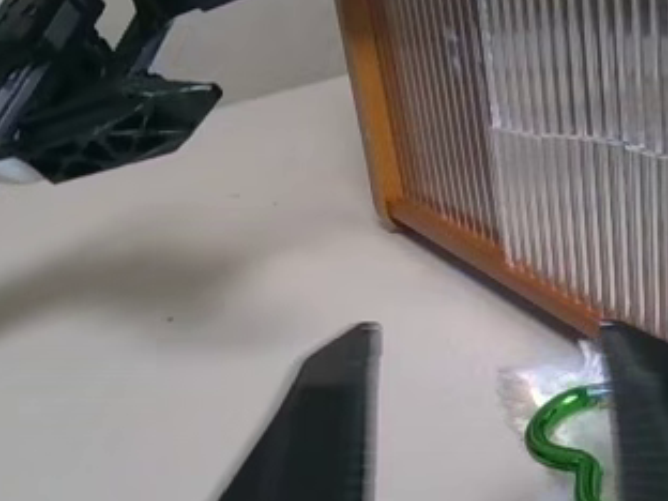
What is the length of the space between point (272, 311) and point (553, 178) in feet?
0.535

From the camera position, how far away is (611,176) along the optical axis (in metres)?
0.278

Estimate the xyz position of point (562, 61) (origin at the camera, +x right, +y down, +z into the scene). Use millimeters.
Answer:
(77, -64, 284)

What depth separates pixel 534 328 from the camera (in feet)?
1.162

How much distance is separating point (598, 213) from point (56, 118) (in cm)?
20.3

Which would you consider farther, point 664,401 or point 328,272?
point 328,272

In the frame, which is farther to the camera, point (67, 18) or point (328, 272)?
point (328, 272)

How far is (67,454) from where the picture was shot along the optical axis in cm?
34.0

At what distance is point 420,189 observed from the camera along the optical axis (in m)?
0.433

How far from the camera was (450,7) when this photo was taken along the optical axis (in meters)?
0.344

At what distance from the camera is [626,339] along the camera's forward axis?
0.101 metres

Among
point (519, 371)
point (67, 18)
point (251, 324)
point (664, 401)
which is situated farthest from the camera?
point (251, 324)

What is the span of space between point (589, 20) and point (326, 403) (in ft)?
0.700

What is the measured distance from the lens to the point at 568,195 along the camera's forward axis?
307mm

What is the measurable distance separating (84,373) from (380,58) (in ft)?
0.670

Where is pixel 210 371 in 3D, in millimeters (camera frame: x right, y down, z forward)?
(-53, 54, 376)

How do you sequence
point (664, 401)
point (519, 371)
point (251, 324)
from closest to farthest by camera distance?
point (664, 401) → point (519, 371) → point (251, 324)

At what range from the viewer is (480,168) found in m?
0.365

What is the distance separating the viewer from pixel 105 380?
389 millimetres

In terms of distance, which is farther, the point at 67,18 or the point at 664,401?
the point at 67,18

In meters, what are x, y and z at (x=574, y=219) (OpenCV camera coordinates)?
(0.090, -0.011, 0.310)

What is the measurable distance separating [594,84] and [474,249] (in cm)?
12.7

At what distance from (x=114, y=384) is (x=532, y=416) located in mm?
263
